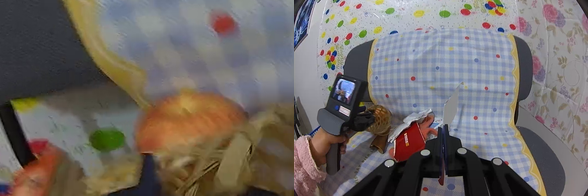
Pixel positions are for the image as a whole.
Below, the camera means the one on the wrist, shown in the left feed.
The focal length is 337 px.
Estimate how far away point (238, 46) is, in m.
0.22
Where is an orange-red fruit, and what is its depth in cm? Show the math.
Pixel: (188, 128)
Edges: (135, 140), (233, 101)
Size in the image = √((233 - 135)² + (140 - 101)²) = 105 px
True size ≈ 7.5 cm
Distance = focal length · true size / size in the image = 337 · 7.5 / 105 = 24.1 cm
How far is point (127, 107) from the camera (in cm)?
42.7
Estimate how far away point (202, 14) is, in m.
0.20
